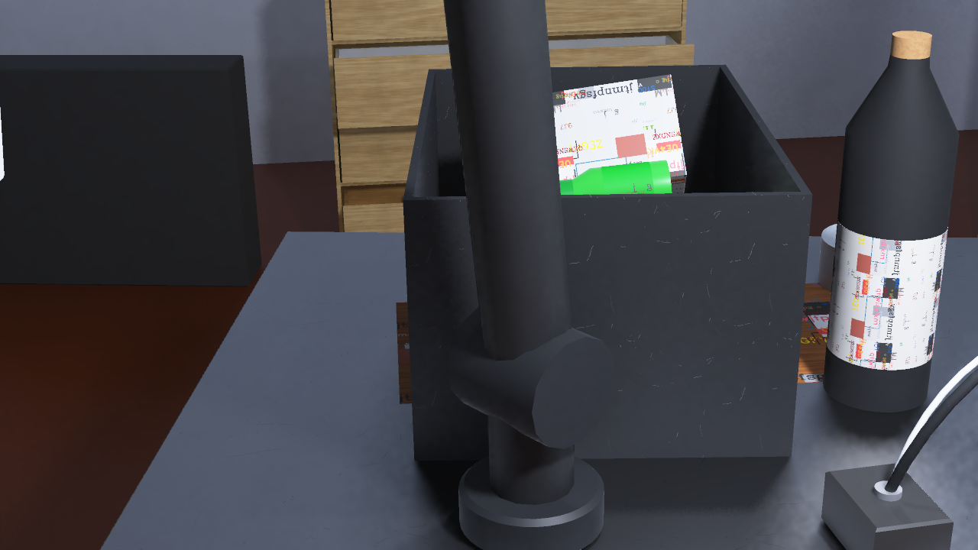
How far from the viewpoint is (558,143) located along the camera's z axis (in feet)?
3.931

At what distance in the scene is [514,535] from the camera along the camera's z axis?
0.922 metres

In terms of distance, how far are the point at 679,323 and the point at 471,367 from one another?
188mm

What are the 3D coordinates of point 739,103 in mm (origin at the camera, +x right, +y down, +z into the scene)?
(231, -158, 1229)

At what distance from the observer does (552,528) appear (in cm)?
92.0

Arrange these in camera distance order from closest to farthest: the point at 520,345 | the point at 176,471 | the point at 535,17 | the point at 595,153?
the point at 535,17, the point at 520,345, the point at 176,471, the point at 595,153

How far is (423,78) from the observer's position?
2844 mm

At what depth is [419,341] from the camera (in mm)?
1023

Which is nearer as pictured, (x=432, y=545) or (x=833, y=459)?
(x=432, y=545)

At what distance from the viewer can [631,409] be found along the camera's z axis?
1045 mm

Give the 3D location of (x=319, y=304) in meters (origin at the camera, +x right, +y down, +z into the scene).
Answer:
(-0.172, 0.030, 1.354)

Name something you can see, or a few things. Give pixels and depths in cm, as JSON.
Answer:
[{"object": "bottle", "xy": [891, 236], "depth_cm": 106.4}]

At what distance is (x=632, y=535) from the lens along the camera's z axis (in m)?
0.960

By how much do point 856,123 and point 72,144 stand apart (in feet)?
8.344

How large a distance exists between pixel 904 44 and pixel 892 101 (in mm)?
44

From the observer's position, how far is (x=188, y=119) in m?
3.196

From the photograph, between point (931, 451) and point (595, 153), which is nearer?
point (931, 451)

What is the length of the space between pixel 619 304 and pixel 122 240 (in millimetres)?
2533
